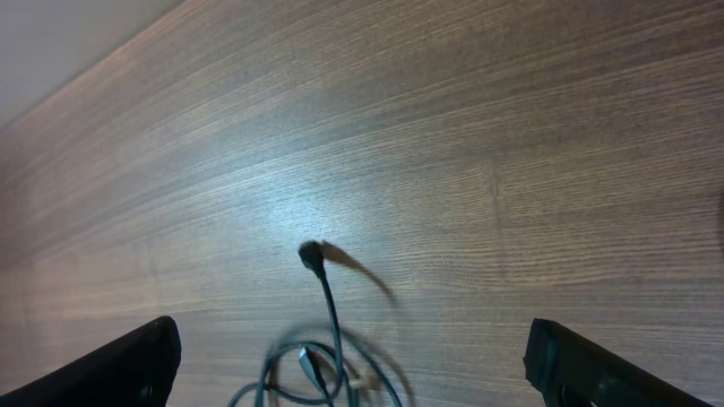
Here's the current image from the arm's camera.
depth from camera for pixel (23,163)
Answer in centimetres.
That's 67 cm.
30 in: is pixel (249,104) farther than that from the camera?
No.
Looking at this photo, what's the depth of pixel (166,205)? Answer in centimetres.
The camera is 47 cm from pixel (166,205).
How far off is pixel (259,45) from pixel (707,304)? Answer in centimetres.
About 43 cm, straight-line.
